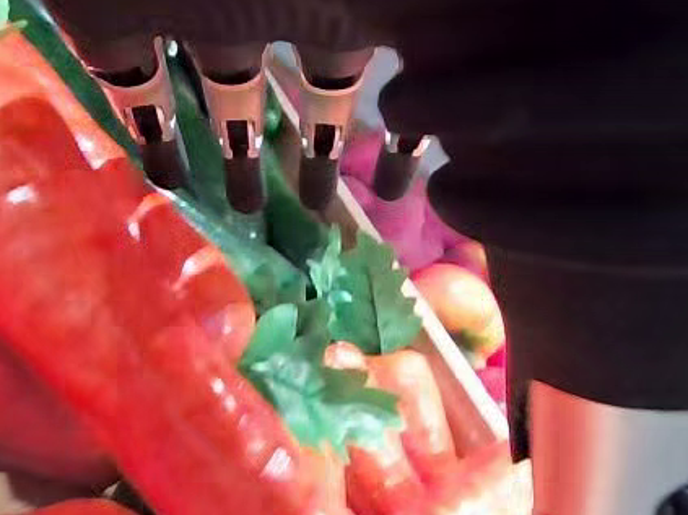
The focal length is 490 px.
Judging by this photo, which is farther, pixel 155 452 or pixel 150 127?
pixel 150 127

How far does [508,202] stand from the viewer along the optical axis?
0.196 feet

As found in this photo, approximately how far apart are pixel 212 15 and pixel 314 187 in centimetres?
9.7

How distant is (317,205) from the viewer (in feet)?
0.59

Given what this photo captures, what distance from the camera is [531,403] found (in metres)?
0.08

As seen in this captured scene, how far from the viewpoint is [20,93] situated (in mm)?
90

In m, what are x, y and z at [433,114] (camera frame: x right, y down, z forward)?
(0.011, -0.018, 0.061)

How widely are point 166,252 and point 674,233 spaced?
0.278 feet

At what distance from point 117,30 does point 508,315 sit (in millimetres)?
83

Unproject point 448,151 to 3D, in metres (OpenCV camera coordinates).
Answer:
(0.014, -0.014, 0.066)

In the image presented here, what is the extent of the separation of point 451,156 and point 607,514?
0.06m

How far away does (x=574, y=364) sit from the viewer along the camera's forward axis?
0.218 ft

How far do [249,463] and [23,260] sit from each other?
0.157 ft

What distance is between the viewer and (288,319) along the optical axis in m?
0.19

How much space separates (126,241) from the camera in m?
0.09

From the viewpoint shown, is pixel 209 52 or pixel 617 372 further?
pixel 209 52

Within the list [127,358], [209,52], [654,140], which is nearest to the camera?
[654,140]

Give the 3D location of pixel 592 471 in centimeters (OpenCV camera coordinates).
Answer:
(3.5, 3.1, 7.1)

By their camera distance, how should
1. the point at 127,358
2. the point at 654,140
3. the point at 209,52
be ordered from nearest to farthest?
the point at 654,140, the point at 127,358, the point at 209,52

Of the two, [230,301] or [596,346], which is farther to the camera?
[230,301]

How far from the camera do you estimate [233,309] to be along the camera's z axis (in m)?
0.12

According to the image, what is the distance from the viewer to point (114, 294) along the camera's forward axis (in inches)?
2.98
